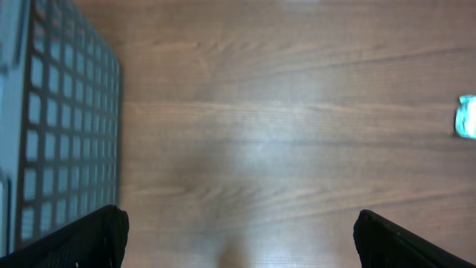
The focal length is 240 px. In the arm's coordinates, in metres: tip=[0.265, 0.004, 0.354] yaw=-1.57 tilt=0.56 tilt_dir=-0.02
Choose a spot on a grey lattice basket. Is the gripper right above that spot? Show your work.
Grey lattice basket: at (60, 126)
Spot straight below the gripper: (235, 172)
Error right in the image ≈ -0.197 m
Error up in the image ≈ 0.058 m
Image right, in the arm's axes = (cos(yaw), sin(yaw)) = (cos(-1.57), sin(-1.57)) = (0.001, -1.000)
Image up, in the arm's axes = (-sin(yaw), cos(yaw)) = (1.000, 0.001)
Move = error right * image right + error up * image up = -0.197 * (0.001, -1.000) + 0.058 * (1.000, 0.001) = (0.058, 0.197) m
Target = tip + move = (0.265, 0.004) + (0.058, 0.197) = (0.323, 0.201) m
Length of the move = sqrt(0.058^2 + 0.197^2) = 0.205 m
Lined up (within 0.02 m)? 0.205 >= 0.02, so no
